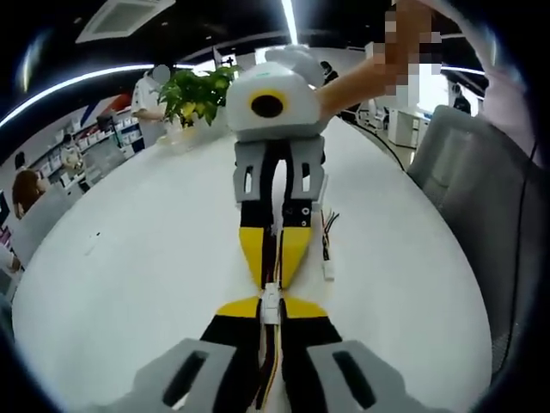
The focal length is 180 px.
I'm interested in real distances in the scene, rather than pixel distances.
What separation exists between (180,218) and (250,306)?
19.5 centimetres

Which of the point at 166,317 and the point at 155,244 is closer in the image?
the point at 166,317

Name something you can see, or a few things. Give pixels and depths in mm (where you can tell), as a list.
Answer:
- spare cable (327,249)
- potted plant (199,93): 495 mm
- small white JST connector (271,300): 119 mm
- white round table (130,284): 146 mm

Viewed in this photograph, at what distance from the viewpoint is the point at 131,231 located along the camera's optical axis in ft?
0.743

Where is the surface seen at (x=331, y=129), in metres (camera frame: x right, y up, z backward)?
(0.206, 0.301, -0.583)

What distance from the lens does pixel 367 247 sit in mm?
164

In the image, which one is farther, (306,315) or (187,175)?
(187,175)

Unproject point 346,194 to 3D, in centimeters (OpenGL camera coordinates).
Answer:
(10.4, 2.7, -24.4)

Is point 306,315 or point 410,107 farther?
point 410,107

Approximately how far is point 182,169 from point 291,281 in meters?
0.402

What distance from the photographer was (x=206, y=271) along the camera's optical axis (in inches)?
6.37

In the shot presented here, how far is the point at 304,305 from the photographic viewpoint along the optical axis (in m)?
0.097

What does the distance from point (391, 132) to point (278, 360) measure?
3970 millimetres

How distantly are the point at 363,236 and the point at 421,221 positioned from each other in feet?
0.319

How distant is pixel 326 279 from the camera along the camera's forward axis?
14.3cm

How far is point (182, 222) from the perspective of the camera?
22.9cm

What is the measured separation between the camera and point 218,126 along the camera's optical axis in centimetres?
60.1

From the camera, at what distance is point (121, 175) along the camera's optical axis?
537mm
